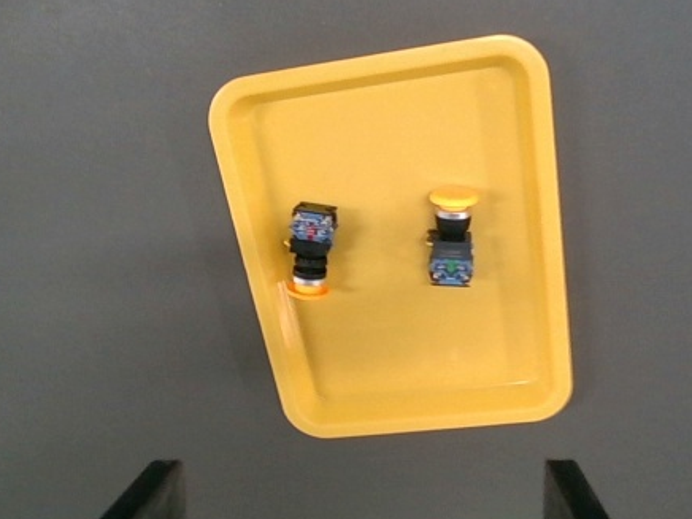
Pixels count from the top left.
Prompt: Report the depth value at point (x=196, y=46).
Response: ~0.506 meters

Prompt: Tell me the distance from the viewpoint to point (x=488, y=69).
Response: ~0.470 meters

Prompt: Measure how far point (x=672, y=351) and point (x=537, y=96) are from each other.
Response: ~0.263 meters

Prompt: Point (x=24, y=499) from point (x=602, y=399), distance?
Response: ~0.635 meters

